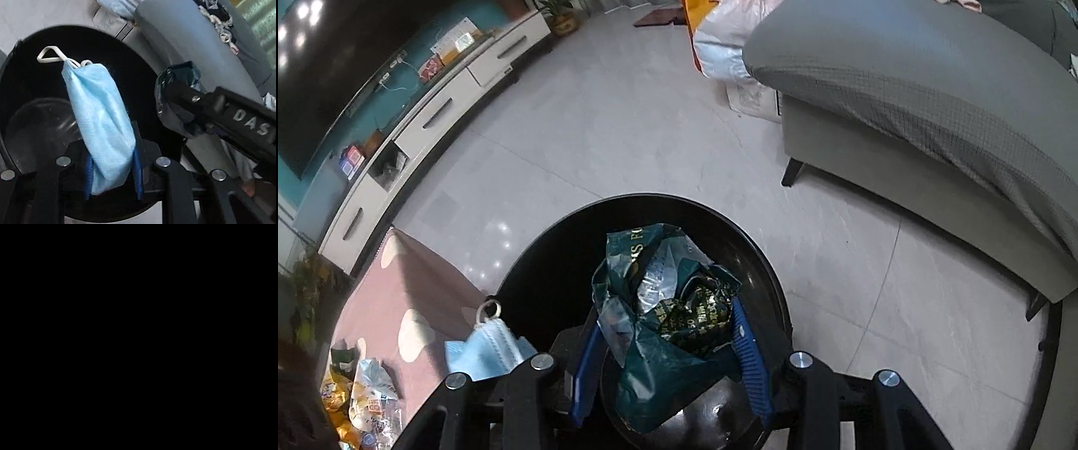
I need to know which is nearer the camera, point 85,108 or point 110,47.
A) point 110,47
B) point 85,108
B
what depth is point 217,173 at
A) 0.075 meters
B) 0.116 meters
A
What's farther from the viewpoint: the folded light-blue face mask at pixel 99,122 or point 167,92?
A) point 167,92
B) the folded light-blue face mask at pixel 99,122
A
